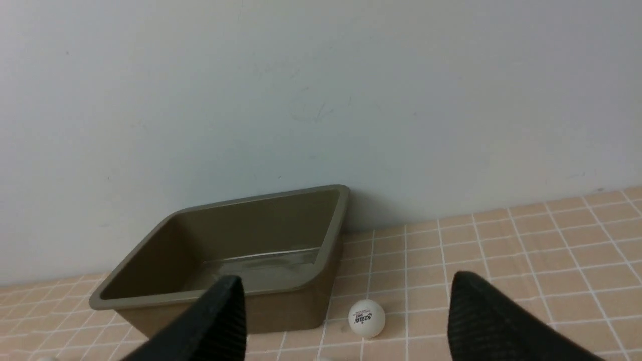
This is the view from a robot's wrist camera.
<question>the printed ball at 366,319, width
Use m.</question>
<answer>0.040 m</answer>
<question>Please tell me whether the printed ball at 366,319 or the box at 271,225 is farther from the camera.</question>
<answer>The box</answer>
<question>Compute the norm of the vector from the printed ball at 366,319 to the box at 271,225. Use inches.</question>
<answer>10.2 in</answer>
